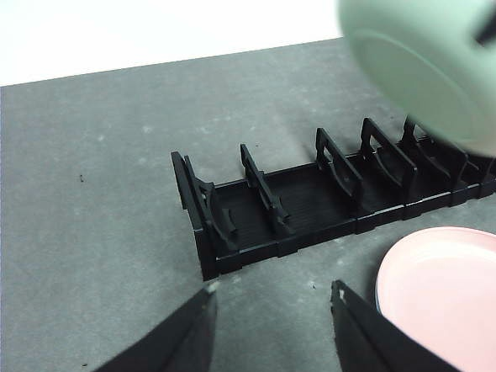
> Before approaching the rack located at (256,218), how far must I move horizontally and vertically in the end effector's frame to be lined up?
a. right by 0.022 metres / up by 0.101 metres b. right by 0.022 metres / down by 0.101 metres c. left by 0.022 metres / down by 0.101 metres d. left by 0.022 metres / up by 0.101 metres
c. left by 0.022 metres / down by 0.101 metres
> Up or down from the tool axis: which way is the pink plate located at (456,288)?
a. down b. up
a. down
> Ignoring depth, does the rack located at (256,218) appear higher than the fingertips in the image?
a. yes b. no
a. yes
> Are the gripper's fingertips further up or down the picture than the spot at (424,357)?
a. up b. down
a. up
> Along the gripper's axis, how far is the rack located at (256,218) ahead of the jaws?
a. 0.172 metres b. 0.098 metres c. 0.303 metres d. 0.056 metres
c. 0.303 metres
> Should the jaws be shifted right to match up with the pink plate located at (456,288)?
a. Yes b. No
a. Yes
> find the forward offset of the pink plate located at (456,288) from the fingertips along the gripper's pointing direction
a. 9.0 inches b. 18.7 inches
a. 9.0 inches
